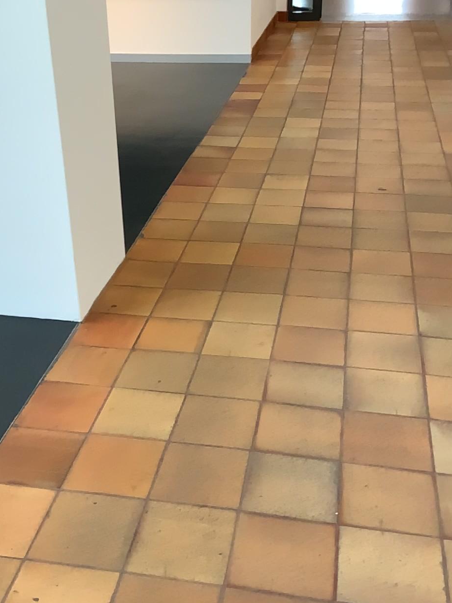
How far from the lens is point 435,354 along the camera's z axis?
2.75 m

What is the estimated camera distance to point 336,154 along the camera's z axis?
4.71 metres

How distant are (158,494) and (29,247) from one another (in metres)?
1.17

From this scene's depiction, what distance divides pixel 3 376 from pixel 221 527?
3.34ft

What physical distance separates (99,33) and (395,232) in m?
1.65

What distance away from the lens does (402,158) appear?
464 centimetres

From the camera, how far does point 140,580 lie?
6.15 ft

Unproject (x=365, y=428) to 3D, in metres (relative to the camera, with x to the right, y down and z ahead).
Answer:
(0.42, 0.38, 2.39)

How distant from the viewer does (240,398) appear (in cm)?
252

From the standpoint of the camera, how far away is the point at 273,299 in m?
3.12

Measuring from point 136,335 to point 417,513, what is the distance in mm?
1224

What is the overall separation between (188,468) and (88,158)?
129 centimetres

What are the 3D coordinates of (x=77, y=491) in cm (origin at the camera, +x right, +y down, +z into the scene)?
(-41, 52, 215)

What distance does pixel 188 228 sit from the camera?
12.4 ft

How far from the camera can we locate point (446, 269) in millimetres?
3347

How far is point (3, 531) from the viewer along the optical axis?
6.60 ft

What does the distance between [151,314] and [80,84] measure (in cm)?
90

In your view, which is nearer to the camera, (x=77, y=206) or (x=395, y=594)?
(x=395, y=594)

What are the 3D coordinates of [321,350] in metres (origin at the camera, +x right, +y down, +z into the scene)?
(0.33, 0.17, 2.78)
